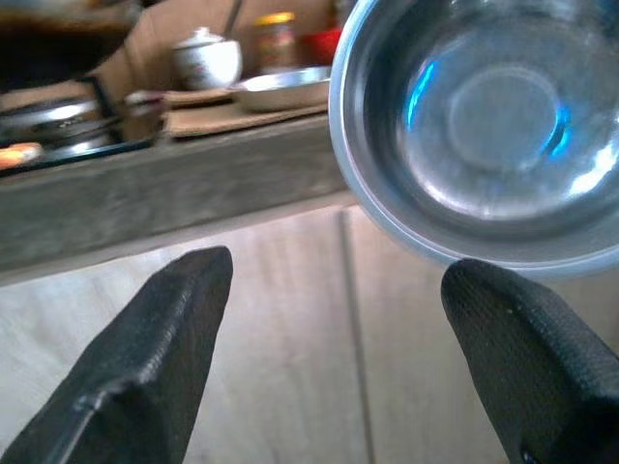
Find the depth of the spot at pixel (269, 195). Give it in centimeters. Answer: Roughly 41 cm from the viewpoint.
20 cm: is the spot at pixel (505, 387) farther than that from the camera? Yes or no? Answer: no
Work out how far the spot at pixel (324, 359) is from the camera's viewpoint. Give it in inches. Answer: Approximately 21 in.
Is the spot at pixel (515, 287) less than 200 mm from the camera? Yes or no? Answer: yes
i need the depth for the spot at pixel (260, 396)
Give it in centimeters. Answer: I'd estimate 52 cm.
